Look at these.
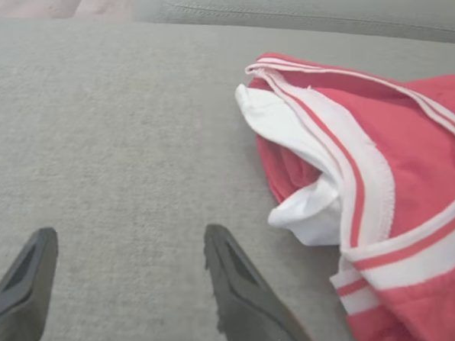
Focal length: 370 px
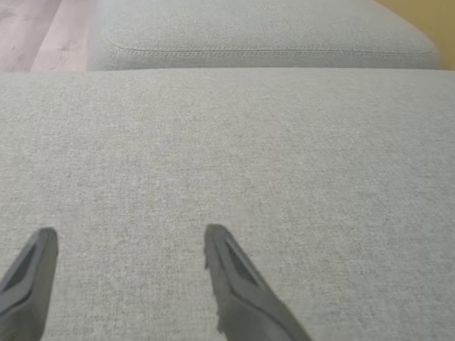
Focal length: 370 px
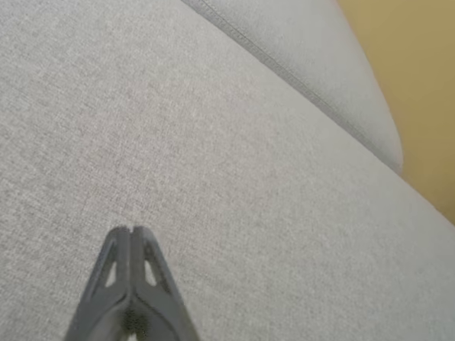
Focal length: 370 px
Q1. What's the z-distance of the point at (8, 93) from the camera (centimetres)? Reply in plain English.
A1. It's 15.6 cm away.

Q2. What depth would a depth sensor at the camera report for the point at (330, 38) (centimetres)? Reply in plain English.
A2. The camera is 77.5 cm from the point at (330, 38).

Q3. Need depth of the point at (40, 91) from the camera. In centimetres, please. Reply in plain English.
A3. Approximately 17.0 cm.

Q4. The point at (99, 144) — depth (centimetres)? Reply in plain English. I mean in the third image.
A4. It's about 17.6 cm away.

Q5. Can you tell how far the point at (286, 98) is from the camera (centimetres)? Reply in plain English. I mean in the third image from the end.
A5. Estimated at 21.1 cm.

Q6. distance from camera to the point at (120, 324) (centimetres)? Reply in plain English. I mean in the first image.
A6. 13.5 cm.

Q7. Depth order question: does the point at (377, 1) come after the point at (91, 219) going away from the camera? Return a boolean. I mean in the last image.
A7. True

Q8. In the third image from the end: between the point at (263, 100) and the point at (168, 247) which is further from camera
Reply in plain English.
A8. The point at (263, 100).

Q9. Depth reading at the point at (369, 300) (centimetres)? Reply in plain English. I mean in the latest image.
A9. Approximately 26.3 cm.

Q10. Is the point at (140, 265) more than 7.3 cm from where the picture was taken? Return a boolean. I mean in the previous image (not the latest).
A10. True

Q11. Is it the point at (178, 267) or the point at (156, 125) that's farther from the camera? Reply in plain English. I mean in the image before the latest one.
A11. I'd go with the point at (156, 125).

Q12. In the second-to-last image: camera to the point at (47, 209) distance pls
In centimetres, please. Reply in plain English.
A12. About 19.5 cm.

